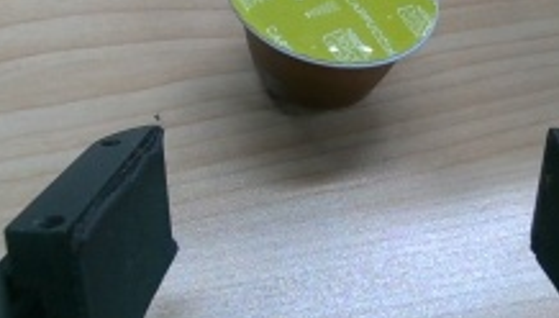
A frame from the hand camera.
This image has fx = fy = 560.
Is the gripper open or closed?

It is open.

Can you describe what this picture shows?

A brown coffee capsule with a yellow-green foil lid sits on a light wood-grain surface, with two black gripper fingers at the left and right edges of the view.

How far does the camera sit from the yellow-green foil lid seen at (332, 8)?

Somewhere near 0.134 m.

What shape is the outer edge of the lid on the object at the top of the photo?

The edge of the lid is round.

From this vantage point, how far off is the surface at (524, 8)?

Depth: 0.198 m.

Need depth of the surface at (465, 247) from the camera.

0.142 m or so.

Estimate how far from the lens the surface at (411, 160) is.

Roughly 0.156 m.

